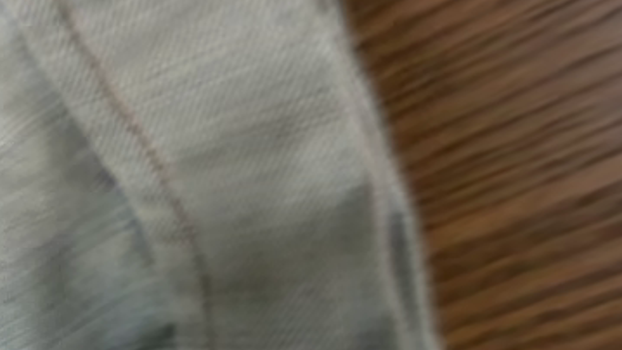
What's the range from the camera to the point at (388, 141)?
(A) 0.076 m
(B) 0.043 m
A
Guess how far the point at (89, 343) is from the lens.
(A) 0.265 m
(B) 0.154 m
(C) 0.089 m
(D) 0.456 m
C
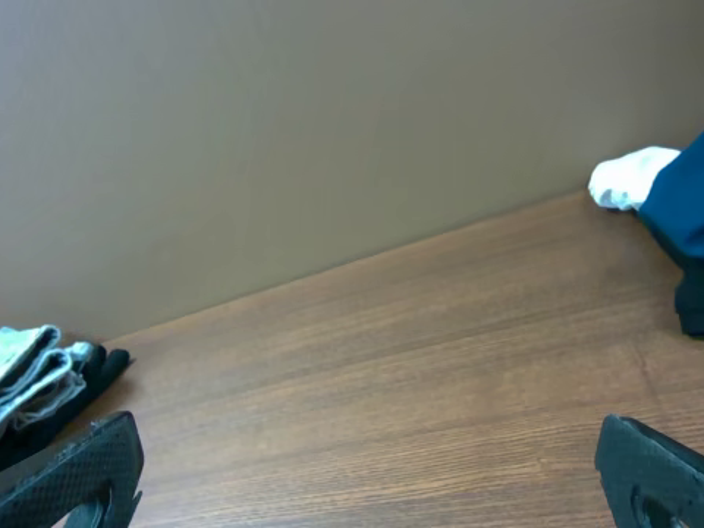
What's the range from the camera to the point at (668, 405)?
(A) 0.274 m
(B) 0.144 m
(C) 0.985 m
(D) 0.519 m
A
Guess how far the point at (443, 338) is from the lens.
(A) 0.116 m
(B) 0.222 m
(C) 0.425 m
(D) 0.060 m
C
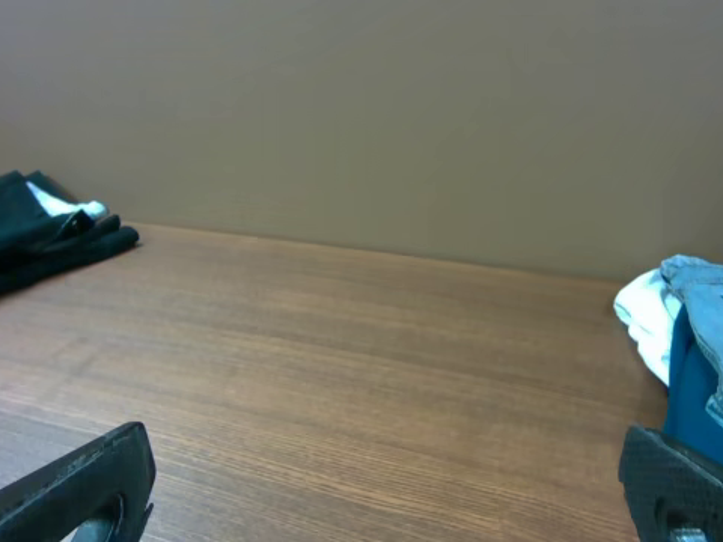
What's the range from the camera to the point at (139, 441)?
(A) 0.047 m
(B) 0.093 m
B
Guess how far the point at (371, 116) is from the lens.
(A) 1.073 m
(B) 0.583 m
B
